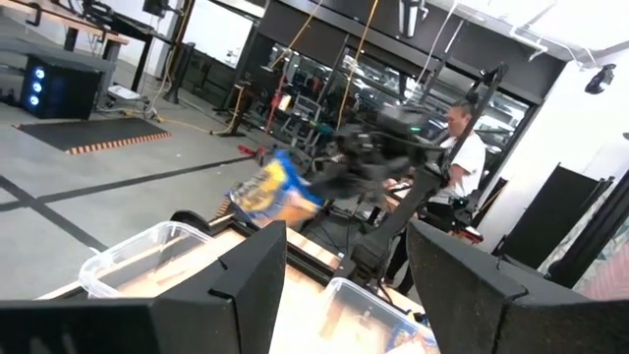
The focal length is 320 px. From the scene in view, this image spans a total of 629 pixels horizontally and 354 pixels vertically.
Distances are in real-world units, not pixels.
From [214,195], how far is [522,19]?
4.08 meters

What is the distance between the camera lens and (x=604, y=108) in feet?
12.94

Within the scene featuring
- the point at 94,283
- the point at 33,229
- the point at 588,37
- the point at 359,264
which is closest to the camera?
the point at 94,283

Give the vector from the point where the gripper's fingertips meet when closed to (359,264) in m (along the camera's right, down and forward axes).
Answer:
(0.094, 0.192, 0.690)

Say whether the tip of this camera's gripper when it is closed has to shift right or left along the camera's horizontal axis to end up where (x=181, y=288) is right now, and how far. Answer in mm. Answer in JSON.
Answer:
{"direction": "left", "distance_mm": 37}

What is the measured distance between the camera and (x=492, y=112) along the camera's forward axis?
447.0cm

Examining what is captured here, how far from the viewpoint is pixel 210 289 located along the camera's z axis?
61mm

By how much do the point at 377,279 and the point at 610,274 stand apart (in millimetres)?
3057

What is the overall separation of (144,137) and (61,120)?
2.287 ft

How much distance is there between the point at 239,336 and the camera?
6.1cm

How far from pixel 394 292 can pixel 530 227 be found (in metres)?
4.17

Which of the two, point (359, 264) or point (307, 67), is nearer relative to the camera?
point (359, 264)

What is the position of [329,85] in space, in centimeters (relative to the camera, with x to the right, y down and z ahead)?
(17.2, -134.6, 451.3)

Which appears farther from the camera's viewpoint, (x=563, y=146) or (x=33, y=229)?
(x=563, y=146)

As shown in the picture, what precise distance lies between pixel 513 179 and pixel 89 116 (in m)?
5.24

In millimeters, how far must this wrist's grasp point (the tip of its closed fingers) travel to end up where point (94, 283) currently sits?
345

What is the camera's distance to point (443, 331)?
80 mm

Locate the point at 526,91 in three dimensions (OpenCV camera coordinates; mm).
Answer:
(2848, -1201, 4297)

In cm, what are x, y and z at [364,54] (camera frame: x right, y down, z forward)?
(65.3, -175.8, 444.9)

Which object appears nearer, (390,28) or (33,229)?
(33,229)

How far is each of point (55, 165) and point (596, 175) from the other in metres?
5.62

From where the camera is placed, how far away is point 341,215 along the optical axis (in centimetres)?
317.0

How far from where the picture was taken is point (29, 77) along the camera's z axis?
2.66m

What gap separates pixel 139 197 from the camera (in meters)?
2.29

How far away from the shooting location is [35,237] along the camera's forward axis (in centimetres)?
158.6

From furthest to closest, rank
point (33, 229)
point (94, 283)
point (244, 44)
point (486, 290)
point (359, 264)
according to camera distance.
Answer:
1. point (244, 44)
2. point (33, 229)
3. point (359, 264)
4. point (94, 283)
5. point (486, 290)

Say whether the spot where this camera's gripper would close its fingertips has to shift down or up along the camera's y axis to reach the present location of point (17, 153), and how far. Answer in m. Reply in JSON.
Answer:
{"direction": "up", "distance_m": 0.195}
